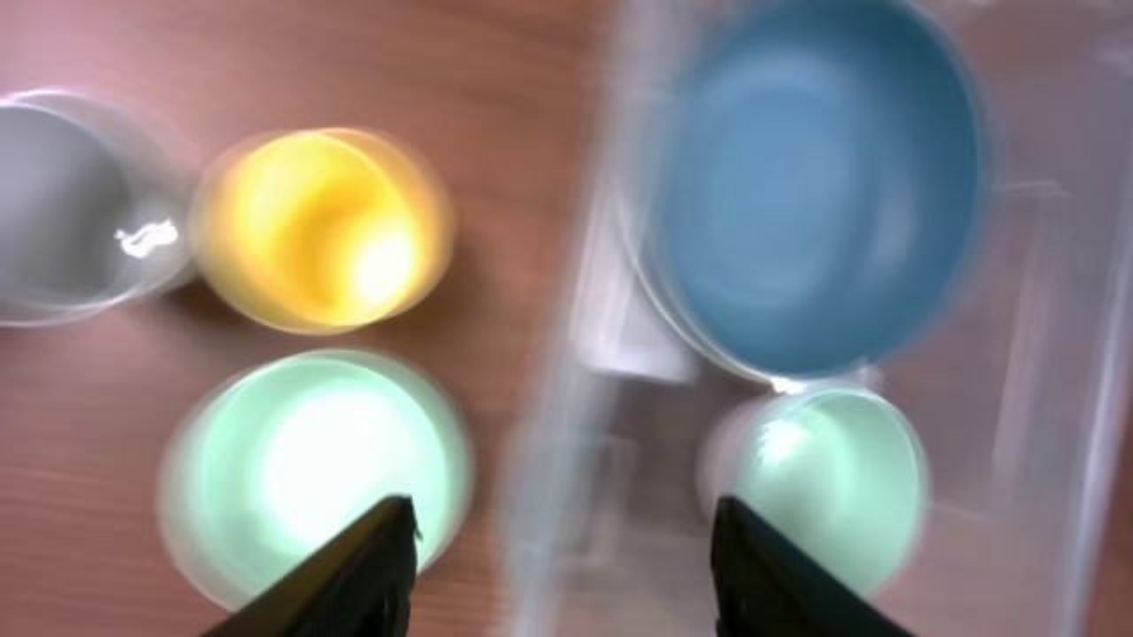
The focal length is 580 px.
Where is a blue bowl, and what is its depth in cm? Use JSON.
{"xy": [811, 227], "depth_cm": 37.2}
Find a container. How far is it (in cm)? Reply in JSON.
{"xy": [1004, 383], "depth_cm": 43.2}
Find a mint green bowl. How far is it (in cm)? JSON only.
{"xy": [324, 434], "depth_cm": 30.2}
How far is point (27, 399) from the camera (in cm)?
26.7
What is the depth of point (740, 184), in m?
0.36
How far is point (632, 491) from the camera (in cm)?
35.0
